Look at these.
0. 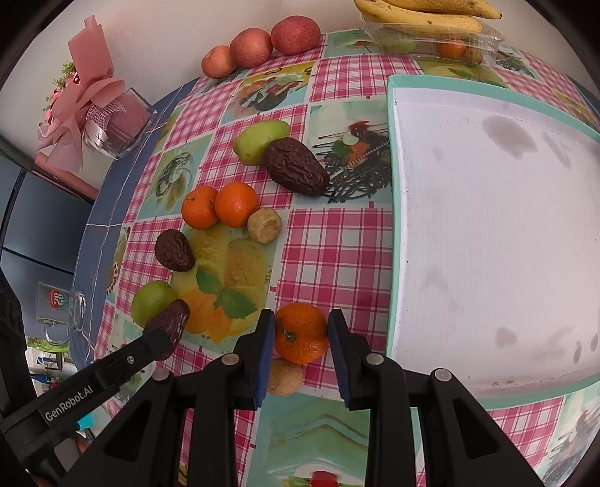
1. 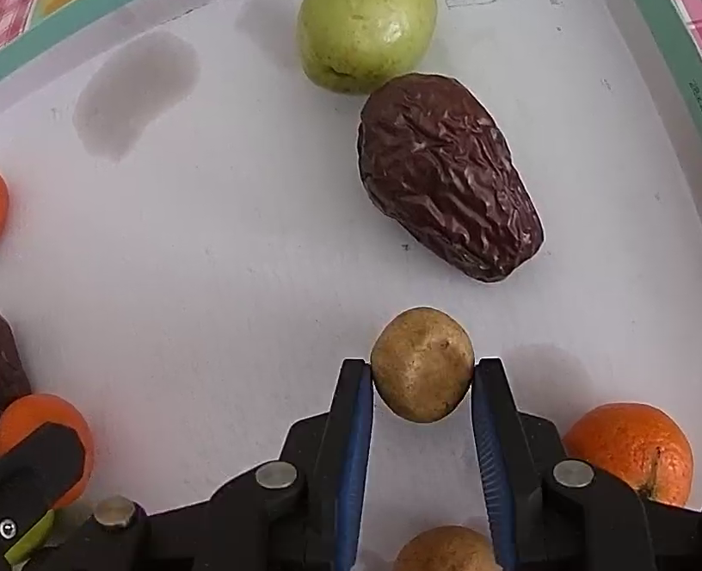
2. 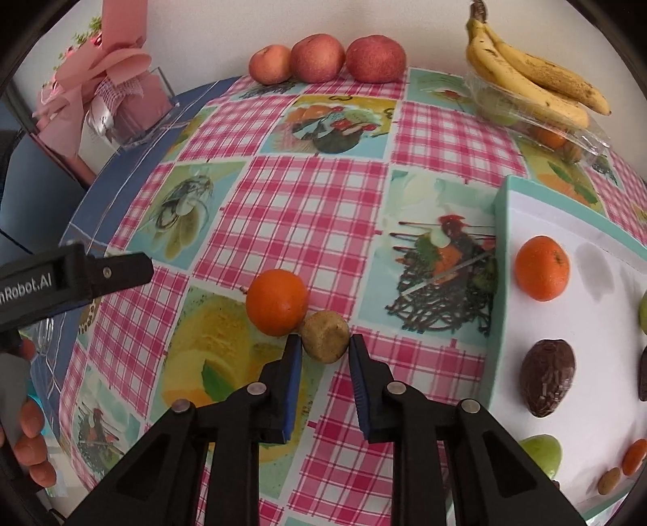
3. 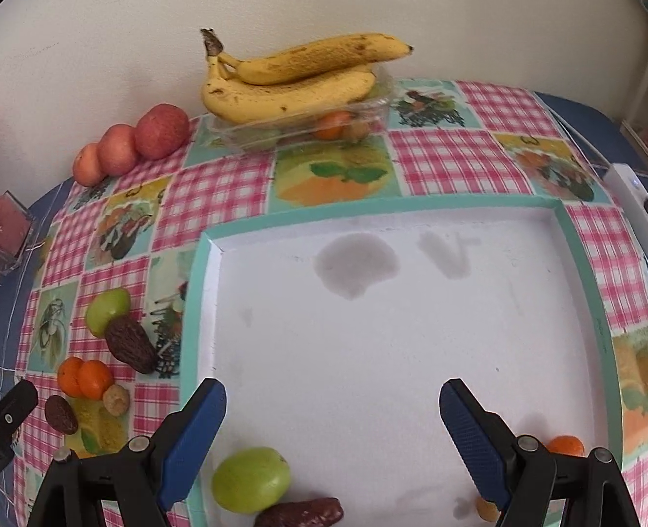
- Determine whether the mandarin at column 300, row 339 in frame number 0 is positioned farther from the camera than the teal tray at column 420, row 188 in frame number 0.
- No.
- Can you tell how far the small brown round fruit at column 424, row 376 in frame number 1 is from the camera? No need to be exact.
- Approximately 11 cm.
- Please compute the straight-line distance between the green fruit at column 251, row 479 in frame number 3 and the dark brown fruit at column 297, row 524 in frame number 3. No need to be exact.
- Approximately 4 cm.
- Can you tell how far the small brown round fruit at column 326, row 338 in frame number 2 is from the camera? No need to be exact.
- Approximately 11 cm.
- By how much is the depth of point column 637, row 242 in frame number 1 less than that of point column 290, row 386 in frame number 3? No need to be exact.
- 5 cm.
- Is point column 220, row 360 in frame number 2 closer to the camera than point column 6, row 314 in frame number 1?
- Yes.
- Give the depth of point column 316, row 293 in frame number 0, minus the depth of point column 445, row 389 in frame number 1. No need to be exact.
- 4 cm.
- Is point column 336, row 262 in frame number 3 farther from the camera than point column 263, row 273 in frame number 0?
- Yes.
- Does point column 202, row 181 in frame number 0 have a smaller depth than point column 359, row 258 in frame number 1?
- No.
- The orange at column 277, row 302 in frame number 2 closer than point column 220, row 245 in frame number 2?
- Yes.
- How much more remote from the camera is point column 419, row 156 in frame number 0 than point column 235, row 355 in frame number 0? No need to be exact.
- Approximately 6 cm.
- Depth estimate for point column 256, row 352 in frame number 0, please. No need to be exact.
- Approximately 8 cm.
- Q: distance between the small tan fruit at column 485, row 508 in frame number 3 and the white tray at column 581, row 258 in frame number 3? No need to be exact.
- Approximately 19 cm.
